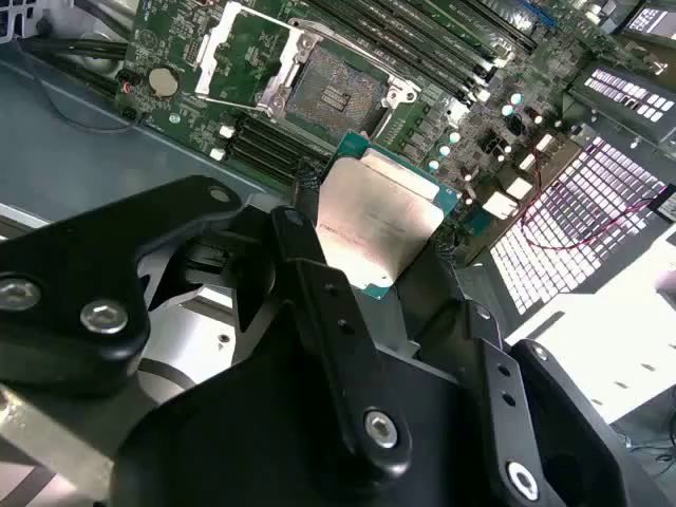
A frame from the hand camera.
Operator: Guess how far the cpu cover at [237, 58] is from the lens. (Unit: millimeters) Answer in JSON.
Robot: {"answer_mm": 292}
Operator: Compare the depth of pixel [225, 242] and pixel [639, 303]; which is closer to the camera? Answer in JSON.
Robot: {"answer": "pixel [225, 242]"}
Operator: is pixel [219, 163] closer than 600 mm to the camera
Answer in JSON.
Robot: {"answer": true}
